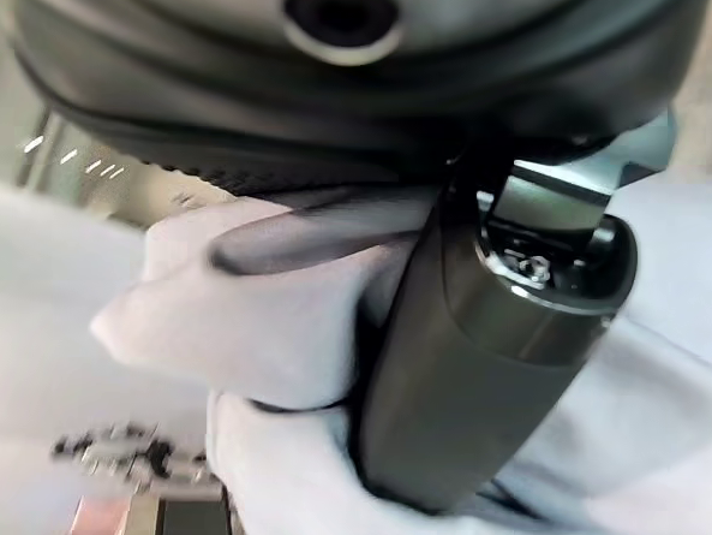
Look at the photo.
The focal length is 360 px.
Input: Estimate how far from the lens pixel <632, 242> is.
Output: Around 0.066 meters.
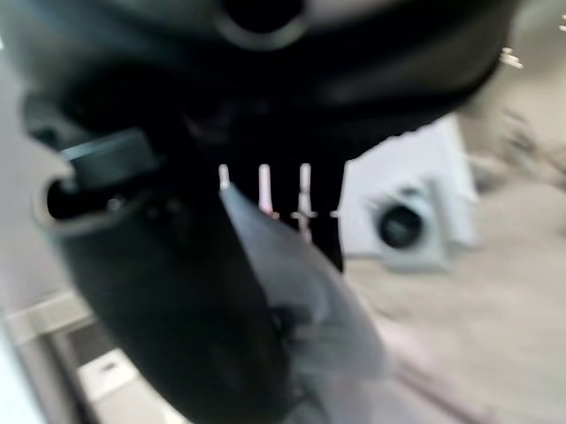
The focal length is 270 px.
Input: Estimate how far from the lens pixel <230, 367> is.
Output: Around 0.079 meters.
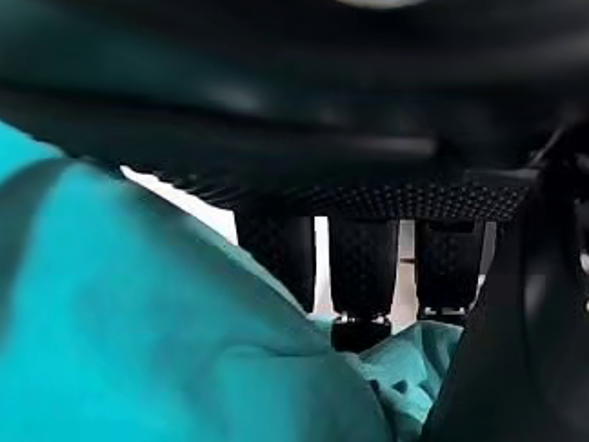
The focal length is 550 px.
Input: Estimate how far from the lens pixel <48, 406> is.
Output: Around 0.109 meters.
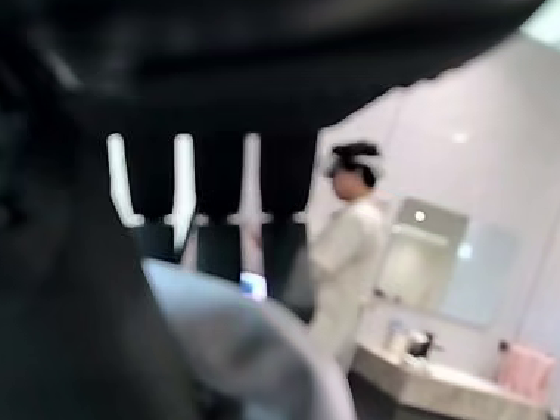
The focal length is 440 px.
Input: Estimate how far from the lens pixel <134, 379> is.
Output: Around 0.067 meters.
